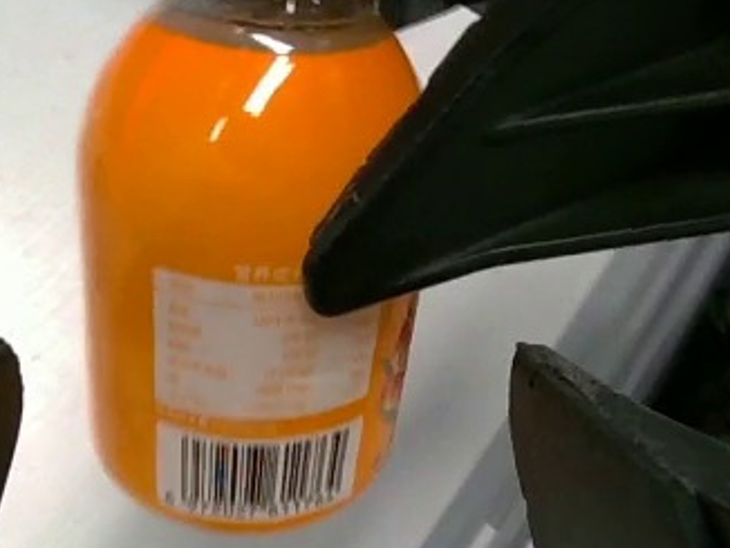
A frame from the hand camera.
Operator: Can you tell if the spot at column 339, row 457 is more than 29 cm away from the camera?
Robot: Nope.
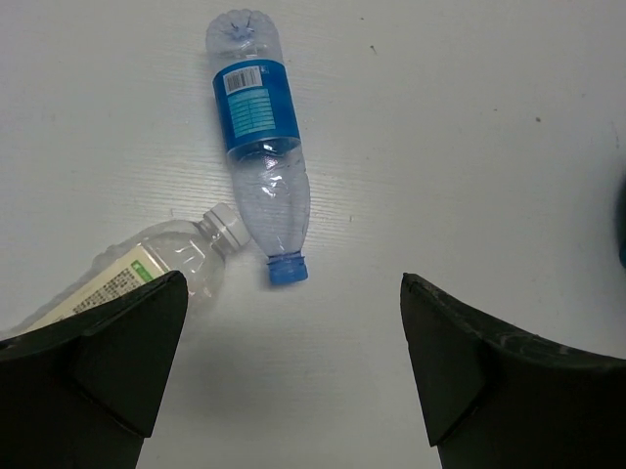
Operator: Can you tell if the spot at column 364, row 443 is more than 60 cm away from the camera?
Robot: Nope.
